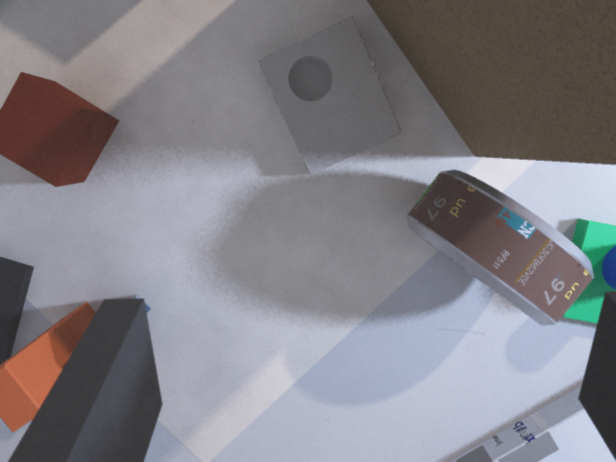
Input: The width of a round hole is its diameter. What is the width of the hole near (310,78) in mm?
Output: 22 millimetres
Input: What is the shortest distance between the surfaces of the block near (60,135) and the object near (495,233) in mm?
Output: 154 millimetres
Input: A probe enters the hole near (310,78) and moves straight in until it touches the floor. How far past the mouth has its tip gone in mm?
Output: 12 millimetres
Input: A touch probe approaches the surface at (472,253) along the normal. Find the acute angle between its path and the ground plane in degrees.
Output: 62°
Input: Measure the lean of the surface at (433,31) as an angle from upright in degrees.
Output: 0°
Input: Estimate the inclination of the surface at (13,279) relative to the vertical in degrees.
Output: 90°
